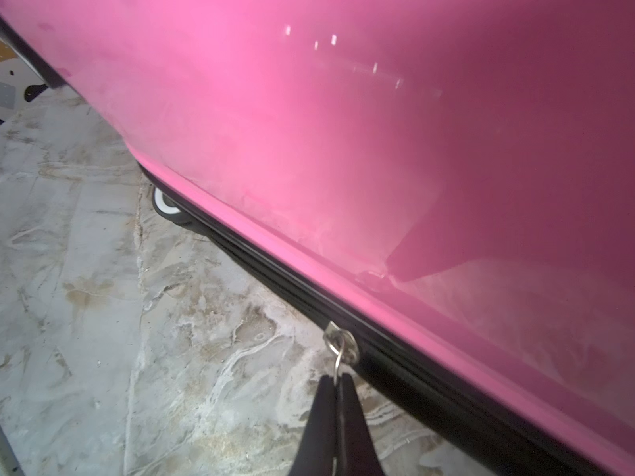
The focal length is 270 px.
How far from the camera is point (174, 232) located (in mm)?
290

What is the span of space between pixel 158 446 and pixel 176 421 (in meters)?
0.019

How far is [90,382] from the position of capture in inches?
9.57

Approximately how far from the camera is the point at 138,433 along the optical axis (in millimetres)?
218

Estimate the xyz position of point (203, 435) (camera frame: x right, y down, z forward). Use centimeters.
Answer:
(-8.4, 13.8, 20.7)

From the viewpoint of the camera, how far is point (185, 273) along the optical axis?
0.267 meters

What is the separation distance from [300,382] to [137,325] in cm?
16.2

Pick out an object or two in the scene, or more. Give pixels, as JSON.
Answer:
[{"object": "black zipper", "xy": [433, 388]}]

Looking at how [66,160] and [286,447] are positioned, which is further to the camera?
[66,160]

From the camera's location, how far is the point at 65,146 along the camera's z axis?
0.390m

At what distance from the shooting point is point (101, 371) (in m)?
0.245

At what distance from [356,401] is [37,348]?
33.6 centimetres

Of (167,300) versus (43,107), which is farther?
(43,107)

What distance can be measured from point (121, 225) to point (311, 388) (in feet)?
0.865

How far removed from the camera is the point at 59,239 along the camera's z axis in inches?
12.60

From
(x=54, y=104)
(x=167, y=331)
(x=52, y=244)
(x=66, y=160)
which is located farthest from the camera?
(x=54, y=104)

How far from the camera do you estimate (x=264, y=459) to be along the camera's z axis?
0.191m

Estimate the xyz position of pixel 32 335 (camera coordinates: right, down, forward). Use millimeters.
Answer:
(-272, 87, 276)
